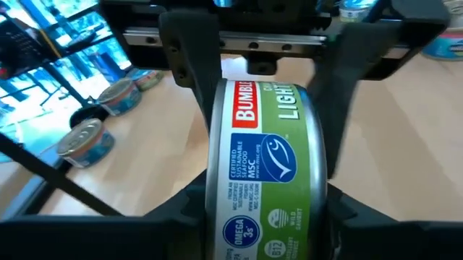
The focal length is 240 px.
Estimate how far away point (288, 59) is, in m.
0.414
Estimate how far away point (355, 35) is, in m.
0.117
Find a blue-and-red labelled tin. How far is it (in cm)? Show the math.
Pixel: (119, 98)
Opposite edges: (103, 108), (137, 87)
Apparent span = √((137 - 103)² + (108 - 87)²) = 40 px
Real span ≈ 7.9 cm
Depth = focal length · real span / apparent span = 240 · 7.9 / 40 = 47.4 cm
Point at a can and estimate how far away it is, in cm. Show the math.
Pixel: (265, 180)
Opposite edges: (207, 169), (325, 170)
Apparent span = √((325 - 207)² + (170 - 169)²) = 118 px
Real span ≈ 3.4 cm
Depth = focal length · real span / apparent span = 240 · 3.4 / 118 = 6.9 cm
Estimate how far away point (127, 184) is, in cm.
33.0
